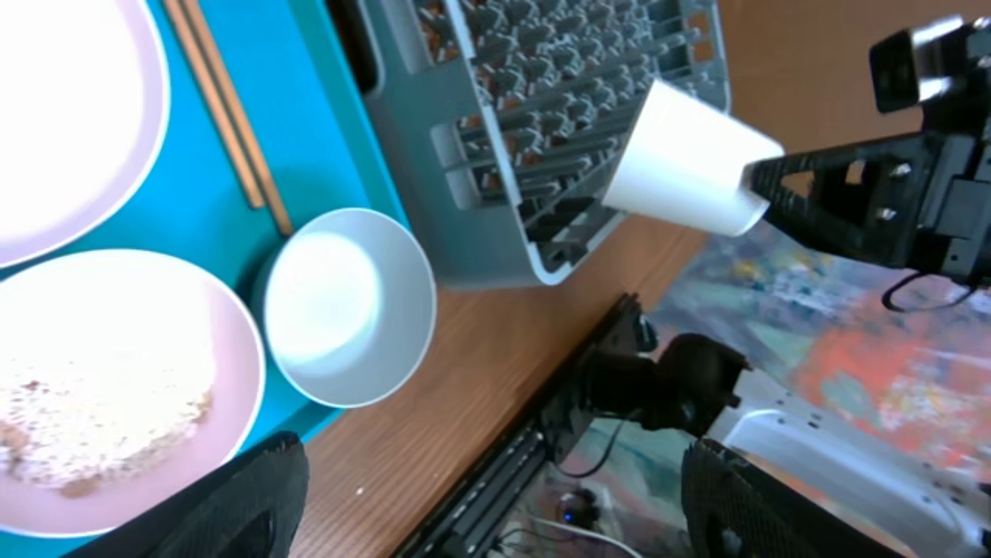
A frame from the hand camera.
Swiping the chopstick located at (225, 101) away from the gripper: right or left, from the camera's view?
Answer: Left
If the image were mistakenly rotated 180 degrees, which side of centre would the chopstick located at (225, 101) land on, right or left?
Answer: Right
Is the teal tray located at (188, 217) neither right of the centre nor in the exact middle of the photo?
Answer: Yes
